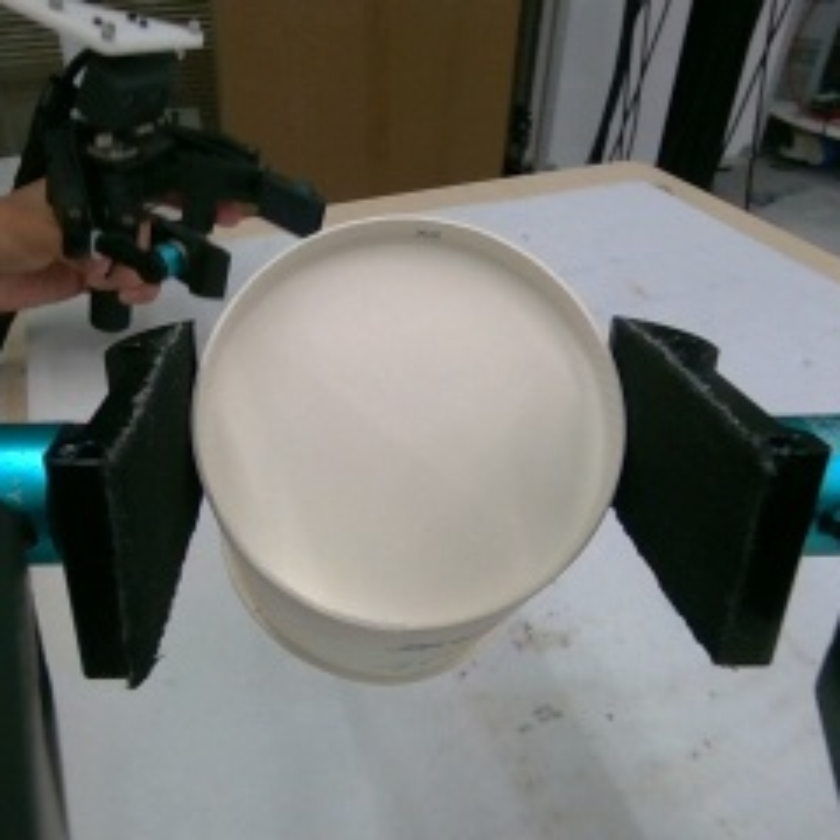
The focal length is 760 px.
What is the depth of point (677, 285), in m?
0.495
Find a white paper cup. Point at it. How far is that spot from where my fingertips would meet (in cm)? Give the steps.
Where the fingertips would meet: at (402, 463), depth ≈ 11.2 cm
White paper cup: at (411, 425), depth ≈ 10.0 cm
Ahead = object depth - fingertip depth = 10.0 - 11.2 = -1.2 cm
Right of the fingertips ≈ 0.0 cm
Down from the fingertips ≈ -0.6 cm
Straight-line distance = √(ahead² + right² + down²) = √((-1.2)² + 0.0² + (-0.6)²) = 1.3 cm
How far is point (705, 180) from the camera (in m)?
1.429
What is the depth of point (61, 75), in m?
0.357
